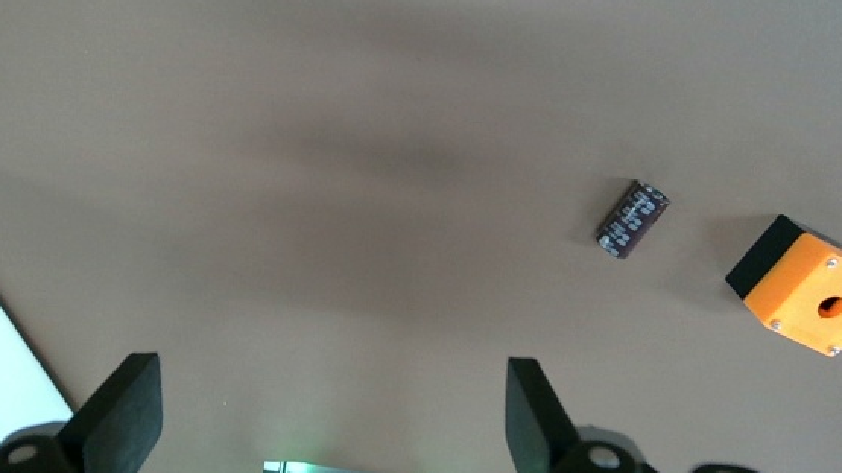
If an object at the centre and the orange box at [800, 288] were listed from right to left, would the orange box at [800, 288] be listed after or before the centre object?
before
Which side of the photo is the small dark cylinder at [634, 216] on, left or right?
right
